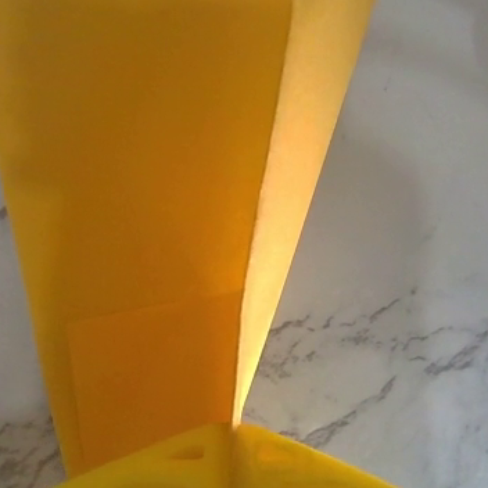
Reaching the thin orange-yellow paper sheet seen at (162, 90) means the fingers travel 1 centimeter to the left, 5 centimeters up and 4 centimeters forward.
